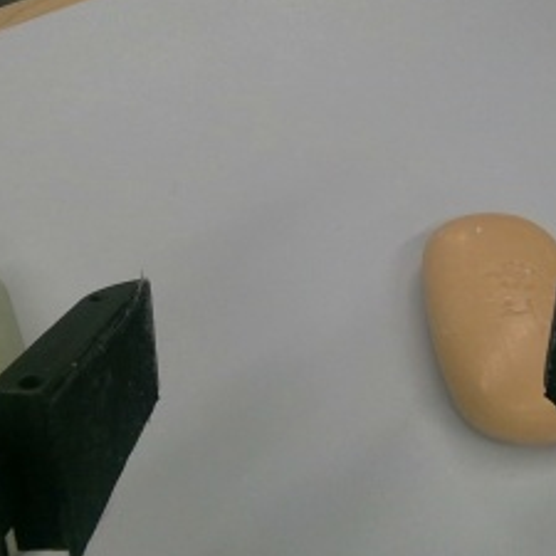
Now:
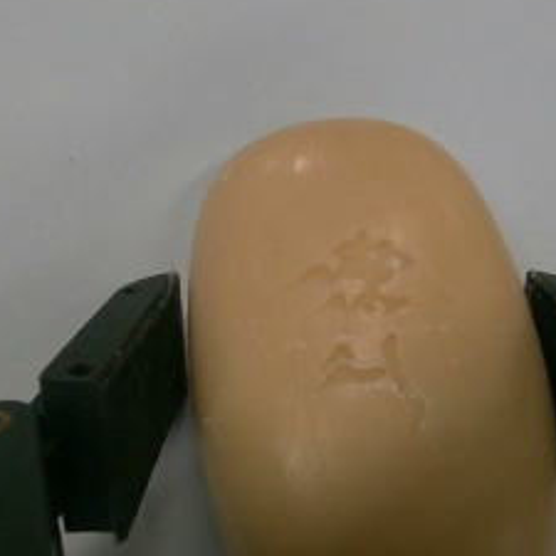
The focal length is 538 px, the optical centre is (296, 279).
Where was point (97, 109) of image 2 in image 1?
[348, 204]
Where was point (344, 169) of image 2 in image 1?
[496, 233]
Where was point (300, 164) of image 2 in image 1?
[473, 230]
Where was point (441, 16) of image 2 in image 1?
[531, 164]
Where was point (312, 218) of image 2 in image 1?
[483, 253]
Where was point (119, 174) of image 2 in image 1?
[365, 236]
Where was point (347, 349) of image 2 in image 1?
[507, 306]
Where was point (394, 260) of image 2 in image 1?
[525, 272]
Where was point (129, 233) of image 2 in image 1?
[374, 264]
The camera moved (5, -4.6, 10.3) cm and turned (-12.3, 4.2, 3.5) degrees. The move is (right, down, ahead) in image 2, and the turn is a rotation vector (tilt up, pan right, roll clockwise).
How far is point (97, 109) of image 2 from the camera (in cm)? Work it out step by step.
Match in image 1: (348, 204)
Lens distortion: small
Corrected for the turn = (348, 204) rotated by (12.3, -4.2, -3.5) degrees = (301, 79)
Disparity in x = 301 - 97 = 204 px
Pixels from centre = 301 - 296 = 5 px
Depth = (focal length · move right - pixels from centre · move ahead) / disparity = (538 · 5 - 5 · 10.3) / 204 = (2690 - 51.5) / 204 = 2638.5 / 204 = 12.9 cm
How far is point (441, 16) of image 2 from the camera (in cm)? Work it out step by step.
Match in image 1: (531, 164)
Lens distortion: small
Corrected for the turn = (531, 164) rotated by (12.3, -4.2, -3.5) degrees = (490, 27)
Disparity in x = 490 - 441 = 49 px
Pixels from centre = 490 - 296 = 194 px
Depth = (focal length · move right - pixels from centre · move ahead) / disparity = (538 · 5 - 194 · 10.3) / 49 = (2690 - 1998.2) / 49 = 691.8 / 49 = 14.1 cm
